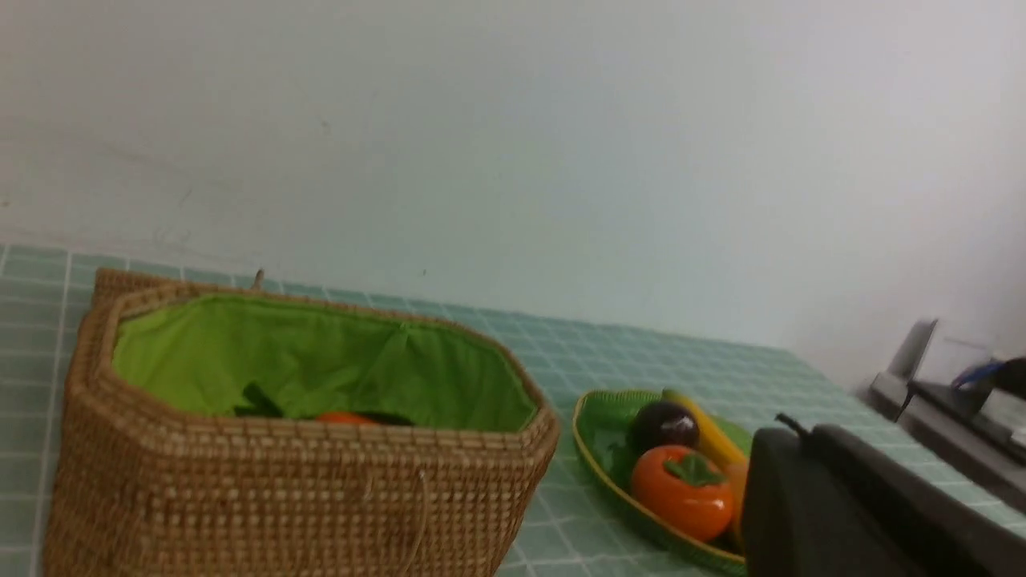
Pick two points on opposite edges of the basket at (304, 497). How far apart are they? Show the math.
Real size: about 24.6 cm
Edge pixels: (62, 421), (537, 484)
Apparent size = sqrt((537 - 62)^2 + (484 - 421)^2) = 479 px
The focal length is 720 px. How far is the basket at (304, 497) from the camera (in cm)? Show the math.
Depth = focal length * real size / apparent size = 720 * 24.6 / 479 = 37.0 cm
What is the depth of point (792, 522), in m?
0.090
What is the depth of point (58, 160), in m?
0.638
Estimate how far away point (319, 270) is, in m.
0.803
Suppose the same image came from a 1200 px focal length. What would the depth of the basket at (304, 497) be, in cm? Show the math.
Depth = focal length * real size / apparent size = 1200 * 24.6 / 479 = 61.6 cm
